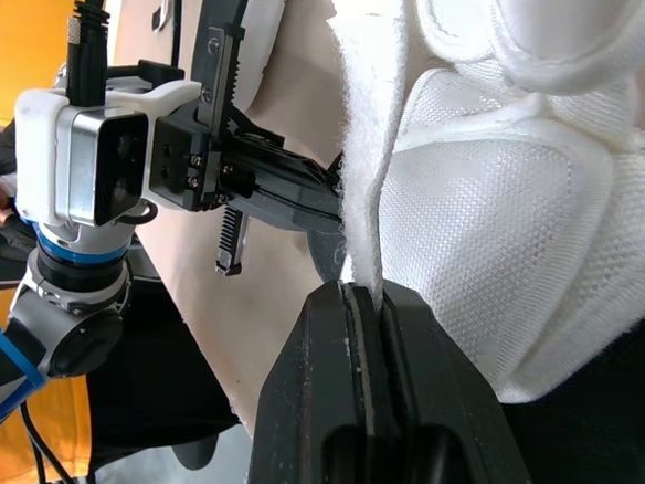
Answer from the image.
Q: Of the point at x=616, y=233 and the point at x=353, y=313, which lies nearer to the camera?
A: The point at x=353, y=313 is the nearer one.
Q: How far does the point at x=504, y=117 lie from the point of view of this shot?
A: About 4.5 in from the camera.
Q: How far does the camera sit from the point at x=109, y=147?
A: It's 6.0 in away.
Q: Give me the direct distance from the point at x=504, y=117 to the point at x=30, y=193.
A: I'd say 6.2 in.
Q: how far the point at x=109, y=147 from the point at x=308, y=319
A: My estimate is 4.7 in.
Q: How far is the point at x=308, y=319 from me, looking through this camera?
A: The point at x=308, y=319 sits about 2.8 in away.
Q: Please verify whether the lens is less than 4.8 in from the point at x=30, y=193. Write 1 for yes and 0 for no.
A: 0
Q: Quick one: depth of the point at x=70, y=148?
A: About 5.7 in from the camera.
